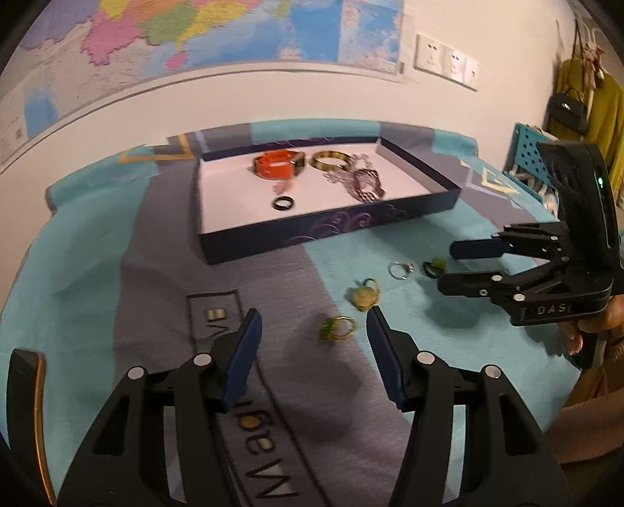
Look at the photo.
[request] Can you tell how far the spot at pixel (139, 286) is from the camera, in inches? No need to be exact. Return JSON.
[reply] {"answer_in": 6}
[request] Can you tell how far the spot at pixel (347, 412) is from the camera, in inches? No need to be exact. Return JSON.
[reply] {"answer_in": 4}
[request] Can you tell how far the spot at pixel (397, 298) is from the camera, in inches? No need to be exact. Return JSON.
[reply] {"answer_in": 7}
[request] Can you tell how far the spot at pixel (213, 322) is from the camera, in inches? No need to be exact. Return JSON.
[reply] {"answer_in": 6}
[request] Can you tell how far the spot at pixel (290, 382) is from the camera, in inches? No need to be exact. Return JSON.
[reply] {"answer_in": 5}
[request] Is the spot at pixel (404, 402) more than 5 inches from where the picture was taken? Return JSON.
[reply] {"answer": false}
